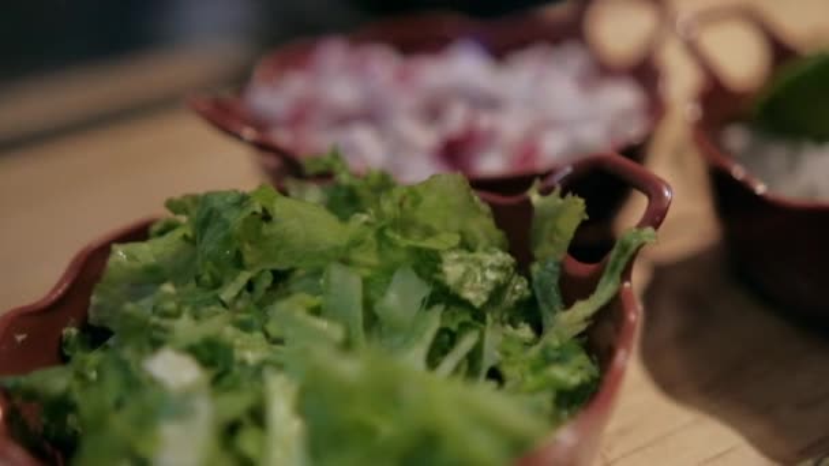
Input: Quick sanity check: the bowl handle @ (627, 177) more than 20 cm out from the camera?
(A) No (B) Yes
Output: B
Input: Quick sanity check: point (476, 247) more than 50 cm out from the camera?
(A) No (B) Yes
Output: A
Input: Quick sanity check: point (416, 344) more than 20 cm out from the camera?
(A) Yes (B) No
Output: A
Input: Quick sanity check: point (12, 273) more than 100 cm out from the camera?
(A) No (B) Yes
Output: A
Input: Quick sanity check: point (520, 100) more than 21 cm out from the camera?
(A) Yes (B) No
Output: A
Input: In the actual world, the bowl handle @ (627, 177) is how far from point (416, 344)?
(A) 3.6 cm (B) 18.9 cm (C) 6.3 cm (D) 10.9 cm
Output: C
